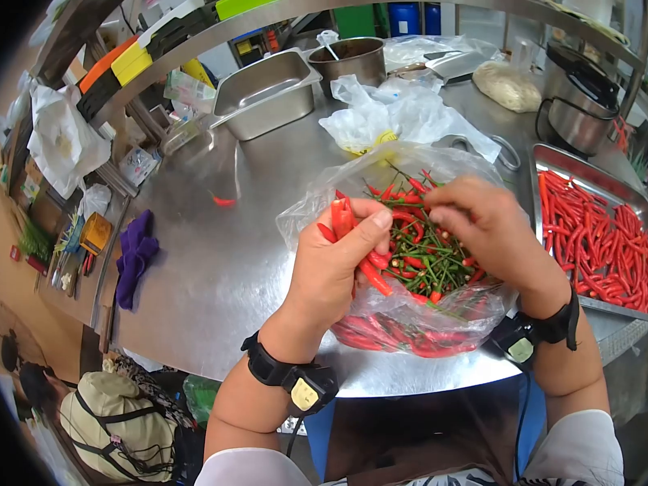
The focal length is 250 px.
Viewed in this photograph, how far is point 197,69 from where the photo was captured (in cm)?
87.6

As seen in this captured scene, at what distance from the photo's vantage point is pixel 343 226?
0.195m

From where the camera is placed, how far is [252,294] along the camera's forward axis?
0.358 m

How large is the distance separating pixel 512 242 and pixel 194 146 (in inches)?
30.84

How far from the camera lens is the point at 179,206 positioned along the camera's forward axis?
50.4cm

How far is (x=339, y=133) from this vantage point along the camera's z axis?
1.417 ft

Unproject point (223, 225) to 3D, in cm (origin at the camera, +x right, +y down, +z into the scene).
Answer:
(-18.8, -3.2, 43.7)

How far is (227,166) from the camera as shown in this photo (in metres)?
0.530

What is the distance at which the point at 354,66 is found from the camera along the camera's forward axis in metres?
0.451

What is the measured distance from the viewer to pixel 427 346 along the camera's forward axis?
221 mm

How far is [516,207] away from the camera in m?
0.159

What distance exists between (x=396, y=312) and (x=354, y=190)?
0.588ft

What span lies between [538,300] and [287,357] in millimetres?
236

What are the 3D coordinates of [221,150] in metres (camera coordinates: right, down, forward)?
(-0.274, -0.238, 0.584)

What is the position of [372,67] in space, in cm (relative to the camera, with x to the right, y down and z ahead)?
(10.1, -40.6, 46.4)

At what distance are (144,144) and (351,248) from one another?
101.0 centimetres

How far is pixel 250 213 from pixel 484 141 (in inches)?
17.40

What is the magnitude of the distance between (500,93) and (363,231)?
547 mm
